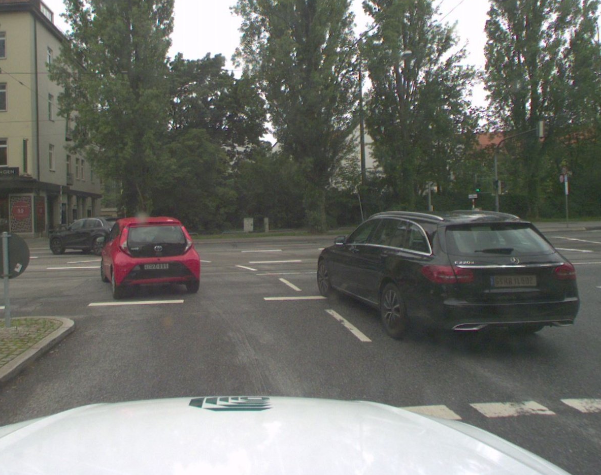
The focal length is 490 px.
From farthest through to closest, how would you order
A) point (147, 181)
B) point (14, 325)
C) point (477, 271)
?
point (147, 181) → point (14, 325) → point (477, 271)

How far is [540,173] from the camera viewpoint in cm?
4037

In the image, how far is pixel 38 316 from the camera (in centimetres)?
667

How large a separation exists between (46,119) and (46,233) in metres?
9.87

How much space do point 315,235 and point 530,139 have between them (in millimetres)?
20483

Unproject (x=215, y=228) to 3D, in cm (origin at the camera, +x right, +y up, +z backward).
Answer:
(-677, 65, -3743)

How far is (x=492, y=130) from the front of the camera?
4265cm

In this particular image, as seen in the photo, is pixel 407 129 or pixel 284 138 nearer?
pixel 284 138

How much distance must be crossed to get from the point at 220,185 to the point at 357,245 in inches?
1372

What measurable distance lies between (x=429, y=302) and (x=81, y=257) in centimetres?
1545

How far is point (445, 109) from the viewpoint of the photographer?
144 ft

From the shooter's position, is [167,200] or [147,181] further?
[167,200]

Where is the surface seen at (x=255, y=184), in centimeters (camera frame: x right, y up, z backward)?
(-378, 413, -3816)

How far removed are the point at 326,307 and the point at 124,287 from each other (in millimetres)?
3469

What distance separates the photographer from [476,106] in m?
40.9

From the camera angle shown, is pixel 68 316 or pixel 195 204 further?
pixel 195 204

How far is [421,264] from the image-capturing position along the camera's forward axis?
513 centimetres

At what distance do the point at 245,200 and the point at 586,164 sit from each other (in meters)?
31.4

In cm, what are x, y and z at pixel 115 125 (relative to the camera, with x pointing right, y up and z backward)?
(-1124, 662, -2792)

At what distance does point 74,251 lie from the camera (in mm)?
20548

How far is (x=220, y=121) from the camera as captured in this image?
149 feet

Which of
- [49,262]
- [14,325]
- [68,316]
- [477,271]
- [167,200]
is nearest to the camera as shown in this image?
[477,271]

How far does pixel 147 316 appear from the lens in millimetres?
7205
